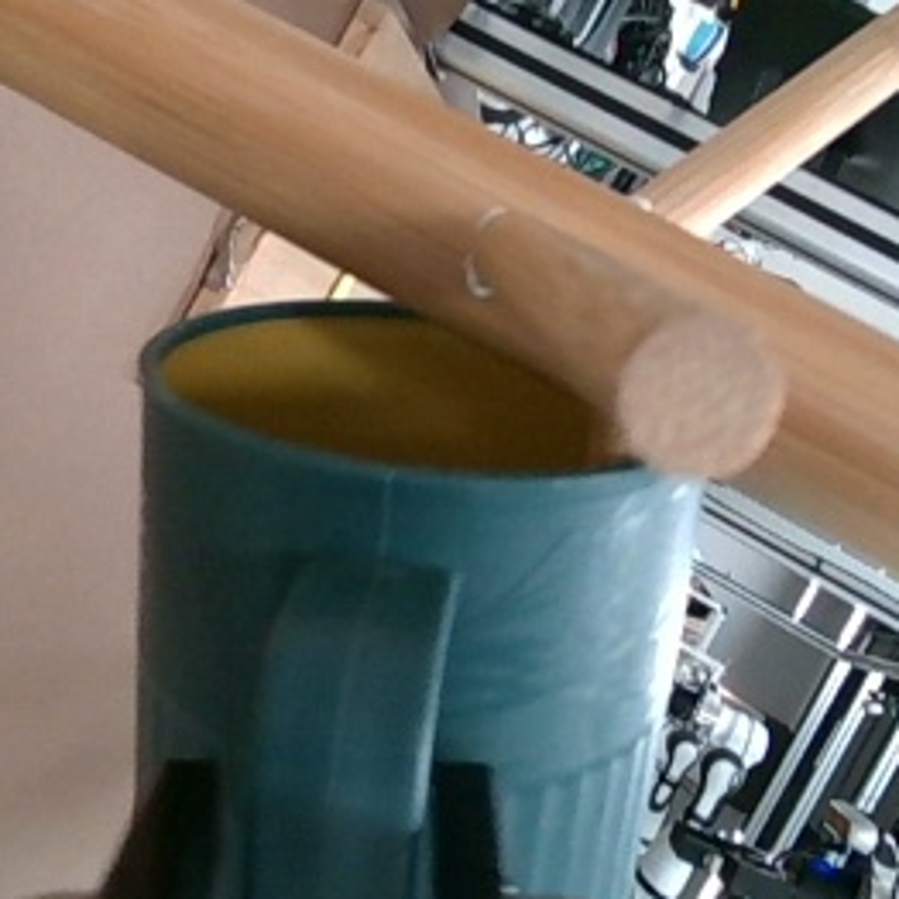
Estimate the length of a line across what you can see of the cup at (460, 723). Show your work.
Actual span ≈ 6.5 cm
Endpoints: (138, 720), (656, 726)
Span in the image = sqrt((656 - 138)^2 + (726 - 720)^2) = 518 px
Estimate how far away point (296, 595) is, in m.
0.134
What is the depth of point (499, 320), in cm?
15.5
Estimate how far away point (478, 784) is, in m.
0.150
